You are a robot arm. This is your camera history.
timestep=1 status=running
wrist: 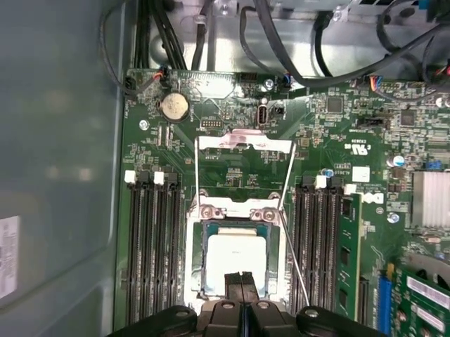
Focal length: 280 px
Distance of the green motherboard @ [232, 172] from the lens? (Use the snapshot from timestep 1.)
0.213m
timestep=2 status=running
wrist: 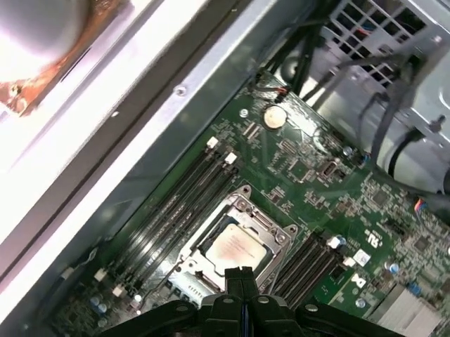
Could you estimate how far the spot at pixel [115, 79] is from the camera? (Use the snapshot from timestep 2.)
0.275m
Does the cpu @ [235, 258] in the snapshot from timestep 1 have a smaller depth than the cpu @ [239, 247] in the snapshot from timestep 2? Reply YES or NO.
YES
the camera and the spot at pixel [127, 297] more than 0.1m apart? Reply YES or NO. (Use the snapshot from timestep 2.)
YES
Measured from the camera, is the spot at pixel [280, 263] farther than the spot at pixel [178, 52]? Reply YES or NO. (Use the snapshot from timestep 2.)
YES
